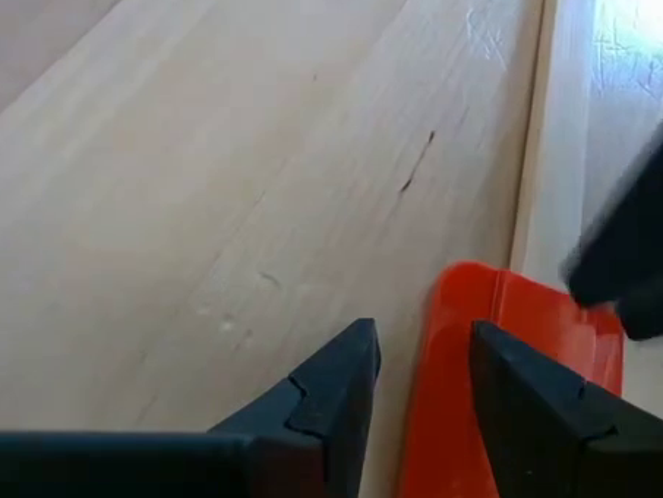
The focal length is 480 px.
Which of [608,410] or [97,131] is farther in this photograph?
[97,131]

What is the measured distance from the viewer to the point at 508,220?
10.4 cm

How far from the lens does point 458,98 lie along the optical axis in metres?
0.106

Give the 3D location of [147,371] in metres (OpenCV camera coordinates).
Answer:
(-0.030, 0.020, 0.081)

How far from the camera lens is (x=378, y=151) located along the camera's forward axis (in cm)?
9.8

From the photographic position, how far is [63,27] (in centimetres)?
8.3

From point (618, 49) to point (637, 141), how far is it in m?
0.027

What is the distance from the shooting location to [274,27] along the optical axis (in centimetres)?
9.5

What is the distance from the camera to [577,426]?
0.189ft

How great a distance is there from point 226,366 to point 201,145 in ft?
0.130

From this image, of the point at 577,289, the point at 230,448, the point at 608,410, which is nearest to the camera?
the point at 230,448

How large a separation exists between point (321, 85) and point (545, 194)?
2.30 inches

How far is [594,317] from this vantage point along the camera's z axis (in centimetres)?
10.4

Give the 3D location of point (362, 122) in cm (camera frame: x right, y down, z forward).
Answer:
(0.7, -2.6, 9.8)

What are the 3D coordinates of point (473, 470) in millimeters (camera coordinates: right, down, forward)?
(29, 45, 92)

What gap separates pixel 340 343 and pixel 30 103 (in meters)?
0.065

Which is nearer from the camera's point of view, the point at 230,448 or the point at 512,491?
the point at 230,448

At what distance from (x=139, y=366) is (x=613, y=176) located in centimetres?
11.9

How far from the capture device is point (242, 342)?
8.6 cm

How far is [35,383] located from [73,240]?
2.3cm

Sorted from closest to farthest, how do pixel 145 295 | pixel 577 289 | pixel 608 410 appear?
1. pixel 608 410
2. pixel 145 295
3. pixel 577 289

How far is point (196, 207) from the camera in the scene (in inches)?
3.40

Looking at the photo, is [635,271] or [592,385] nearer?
[592,385]
